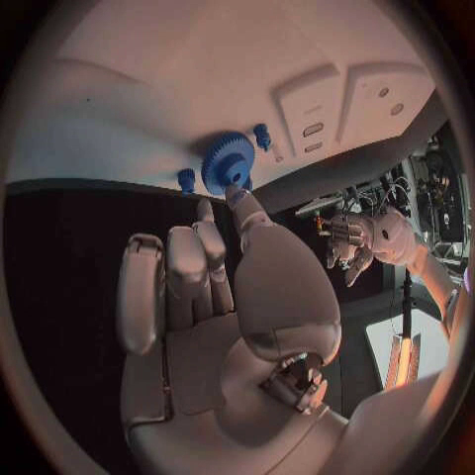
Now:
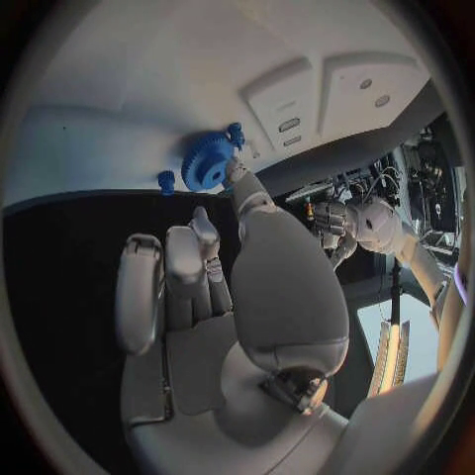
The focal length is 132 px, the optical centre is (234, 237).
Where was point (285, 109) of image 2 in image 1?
[311, 113]
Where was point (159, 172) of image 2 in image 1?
[180, 170]
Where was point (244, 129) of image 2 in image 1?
[270, 130]
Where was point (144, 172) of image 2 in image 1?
[165, 169]
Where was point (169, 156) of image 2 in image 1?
[190, 155]
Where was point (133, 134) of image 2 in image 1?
[159, 123]
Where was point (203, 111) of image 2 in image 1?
[232, 107]
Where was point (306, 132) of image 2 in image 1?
[327, 138]
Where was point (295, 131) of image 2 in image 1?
[317, 136]
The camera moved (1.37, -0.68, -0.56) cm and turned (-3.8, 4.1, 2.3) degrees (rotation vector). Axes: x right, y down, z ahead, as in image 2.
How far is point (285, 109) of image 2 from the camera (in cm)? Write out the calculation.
In image 1: (311, 113)
Lens distortion: too large to triangulate
Depth ≈ 8.8 cm
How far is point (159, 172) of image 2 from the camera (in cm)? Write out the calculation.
In image 1: (180, 170)
Lens distortion: too large to triangulate
Depth ≈ 13.9 cm
